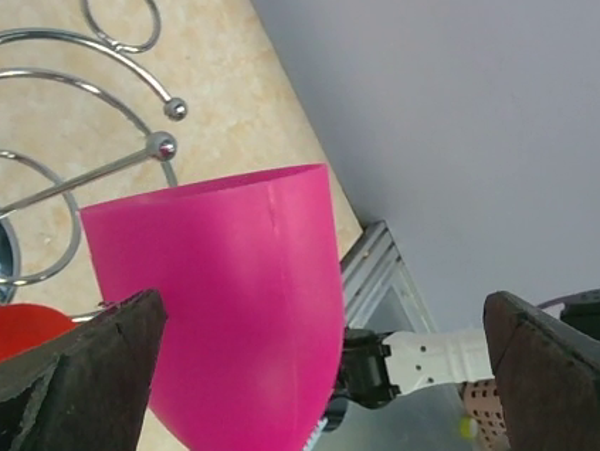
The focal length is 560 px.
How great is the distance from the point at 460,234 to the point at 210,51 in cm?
47.9

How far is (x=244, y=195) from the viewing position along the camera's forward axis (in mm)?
146

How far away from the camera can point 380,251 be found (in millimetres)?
938

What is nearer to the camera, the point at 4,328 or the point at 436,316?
the point at 4,328

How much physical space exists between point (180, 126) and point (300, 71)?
0.267 m

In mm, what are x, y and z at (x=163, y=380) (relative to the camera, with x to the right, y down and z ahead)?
(-41, 46, 166)

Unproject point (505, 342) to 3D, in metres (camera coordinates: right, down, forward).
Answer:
(0.049, 0.028, 0.130)

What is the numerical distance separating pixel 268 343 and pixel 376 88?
0.731 m

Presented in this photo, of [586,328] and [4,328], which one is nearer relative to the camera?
[4,328]

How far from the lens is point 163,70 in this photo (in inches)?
25.77

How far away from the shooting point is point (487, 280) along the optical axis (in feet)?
2.994

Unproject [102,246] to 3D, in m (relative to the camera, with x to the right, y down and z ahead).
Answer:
(-0.057, 0.006, 0.162)

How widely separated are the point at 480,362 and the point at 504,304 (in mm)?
488

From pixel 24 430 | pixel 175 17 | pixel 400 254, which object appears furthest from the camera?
pixel 400 254

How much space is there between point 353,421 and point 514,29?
1.905 ft

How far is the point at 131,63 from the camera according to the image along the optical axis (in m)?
0.307

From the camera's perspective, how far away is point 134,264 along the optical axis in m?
0.157

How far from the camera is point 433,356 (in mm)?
600

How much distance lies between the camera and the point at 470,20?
72.1cm

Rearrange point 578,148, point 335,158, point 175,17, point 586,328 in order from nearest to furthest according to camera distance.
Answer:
point 586,328 → point 175,17 → point 578,148 → point 335,158

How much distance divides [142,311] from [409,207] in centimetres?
81.4

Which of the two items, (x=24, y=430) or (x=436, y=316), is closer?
(x=24, y=430)

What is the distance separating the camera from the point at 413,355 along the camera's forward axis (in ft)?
2.002
